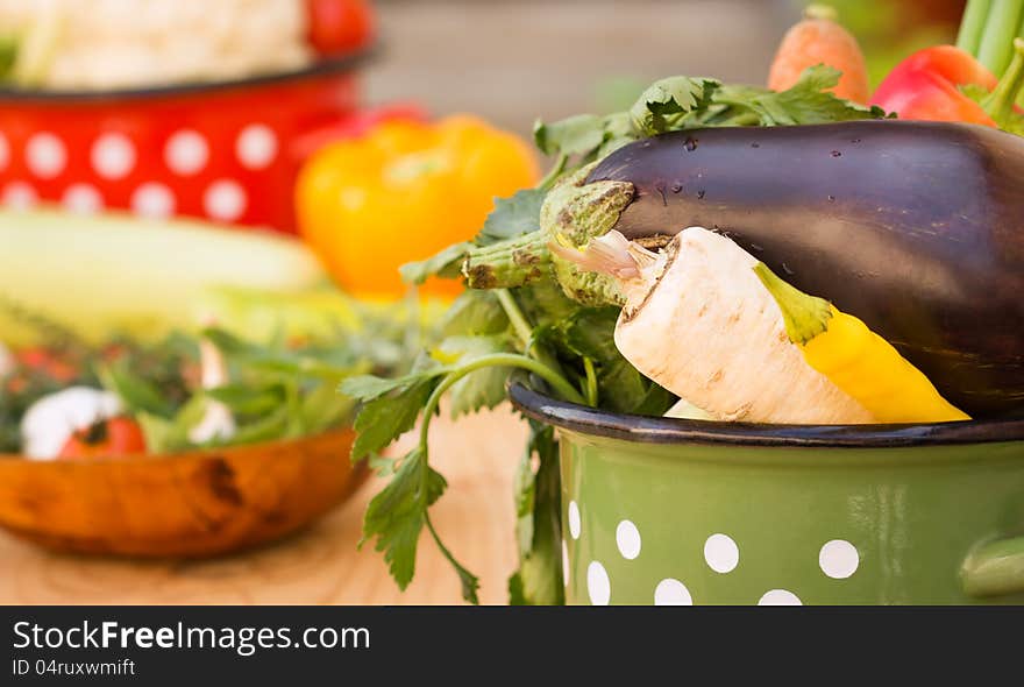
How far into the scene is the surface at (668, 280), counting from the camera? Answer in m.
0.567

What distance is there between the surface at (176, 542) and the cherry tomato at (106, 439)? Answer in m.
0.056

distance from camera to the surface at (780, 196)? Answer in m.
0.581

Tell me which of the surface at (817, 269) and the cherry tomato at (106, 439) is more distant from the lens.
cherry tomato at (106, 439)

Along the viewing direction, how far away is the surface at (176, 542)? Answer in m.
0.887

